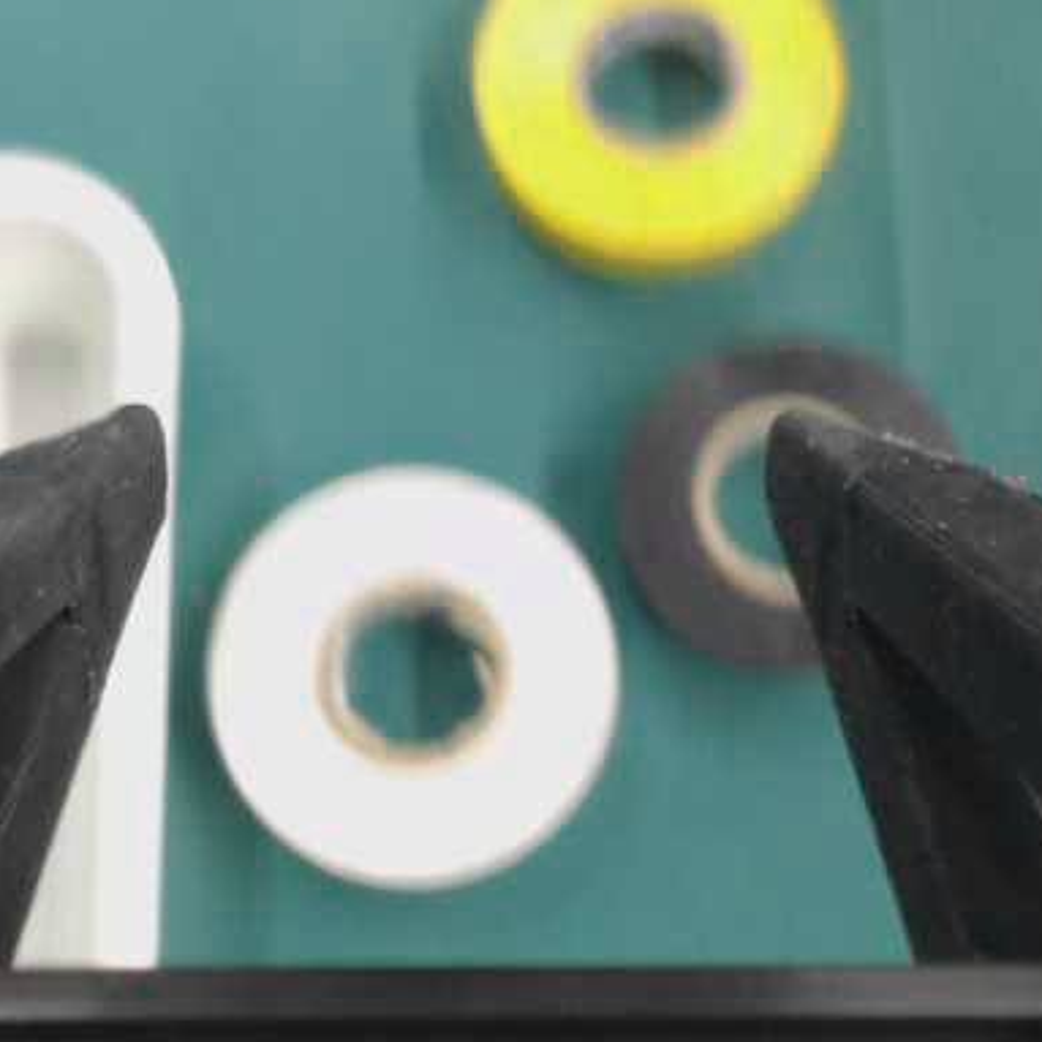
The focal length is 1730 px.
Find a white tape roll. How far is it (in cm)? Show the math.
Position in the image: (393, 817)
Edge pixels: (413, 469), (413, 888)
Size in pixels = 888 - 469 = 419 px
Physical size ~ 8.0 cm
Distance from the camera = focal length * physical size / size in pixels = 1730 * 8.0 / 419 = 33.0 cm
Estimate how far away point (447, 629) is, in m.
0.352
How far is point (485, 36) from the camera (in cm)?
36.2
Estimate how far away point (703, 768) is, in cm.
34.6
